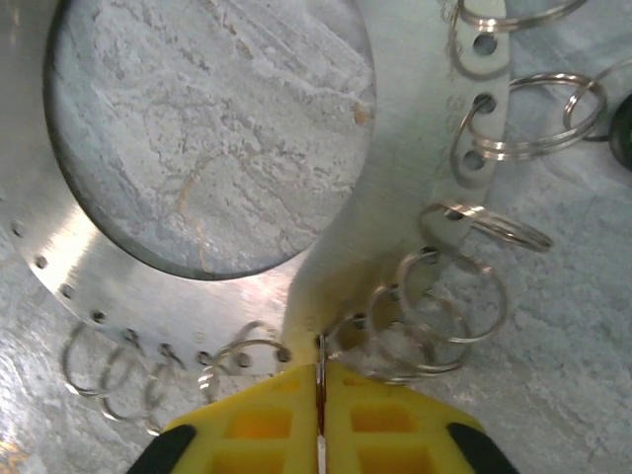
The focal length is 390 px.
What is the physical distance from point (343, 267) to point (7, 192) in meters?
0.102

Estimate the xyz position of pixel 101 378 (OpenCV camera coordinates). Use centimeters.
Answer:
(-6.7, 4.4, 11.9)

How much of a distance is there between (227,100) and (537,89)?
0.225 feet

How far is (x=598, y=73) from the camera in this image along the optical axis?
7.6cm

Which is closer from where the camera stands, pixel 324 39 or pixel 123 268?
pixel 324 39

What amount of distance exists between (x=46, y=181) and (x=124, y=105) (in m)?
0.034

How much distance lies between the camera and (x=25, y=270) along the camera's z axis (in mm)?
118

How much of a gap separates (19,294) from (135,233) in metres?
0.050

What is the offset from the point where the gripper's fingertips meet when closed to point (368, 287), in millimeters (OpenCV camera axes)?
(11, -23, 0)

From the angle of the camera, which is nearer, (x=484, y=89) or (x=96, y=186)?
(x=484, y=89)

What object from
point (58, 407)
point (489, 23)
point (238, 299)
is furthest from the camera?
point (58, 407)

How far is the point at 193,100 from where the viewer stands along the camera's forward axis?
0.313 ft

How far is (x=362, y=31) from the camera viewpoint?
0.084 metres

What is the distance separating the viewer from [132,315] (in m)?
0.111

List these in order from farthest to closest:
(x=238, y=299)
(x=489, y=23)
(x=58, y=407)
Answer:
(x=58, y=407) → (x=238, y=299) → (x=489, y=23)

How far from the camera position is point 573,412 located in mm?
89

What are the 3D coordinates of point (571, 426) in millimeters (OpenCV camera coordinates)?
(60, 44, 90)

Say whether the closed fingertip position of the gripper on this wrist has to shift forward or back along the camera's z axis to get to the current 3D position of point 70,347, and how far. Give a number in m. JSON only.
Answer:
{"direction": "forward", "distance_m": 0.026}

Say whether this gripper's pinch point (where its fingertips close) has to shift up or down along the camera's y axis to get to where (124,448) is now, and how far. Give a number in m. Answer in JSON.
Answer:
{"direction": "down", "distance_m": 0.032}

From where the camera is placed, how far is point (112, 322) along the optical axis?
0.113 metres

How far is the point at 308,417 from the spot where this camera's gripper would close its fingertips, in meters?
0.027

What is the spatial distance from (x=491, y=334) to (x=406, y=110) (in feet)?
0.181

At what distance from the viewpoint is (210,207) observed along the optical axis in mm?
100

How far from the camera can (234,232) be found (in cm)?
10.0

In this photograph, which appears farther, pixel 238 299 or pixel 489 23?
pixel 238 299

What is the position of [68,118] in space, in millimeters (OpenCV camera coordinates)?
(-68, -33, 104)

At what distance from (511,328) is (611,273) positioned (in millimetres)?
24
